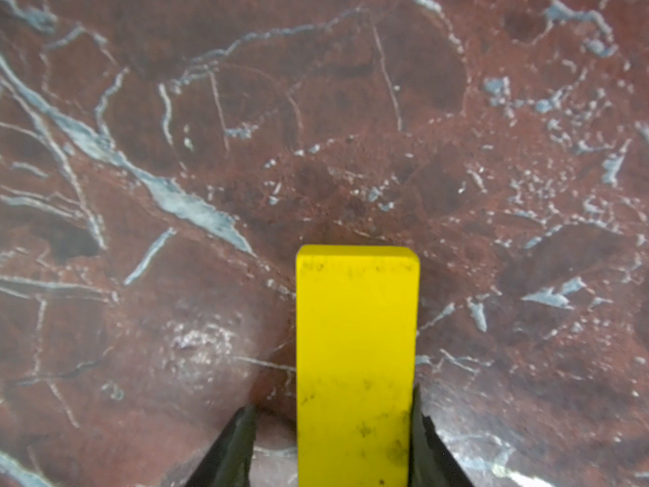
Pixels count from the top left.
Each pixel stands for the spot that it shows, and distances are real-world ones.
**Question:** Now find how far the spot at pixel (x=595, y=377) is from the spot at pixel (x=495, y=392). Round it.
**Answer:** 3 cm.

**Question:** Report the depth value at the spot at pixel (x=581, y=78).
1: 5 cm 2: 8 cm
**Answer:** 2

**Question:** Is the spot at pixel (x=132, y=238) nearer than 5 cm to the camera or not?
1: No 2: Yes
**Answer:** 1

**Question:** From the viewpoint of this shot, is the spot at pixel (x=204, y=230) under 19 cm away?
1: Yes 2: No
**Answer:** 1

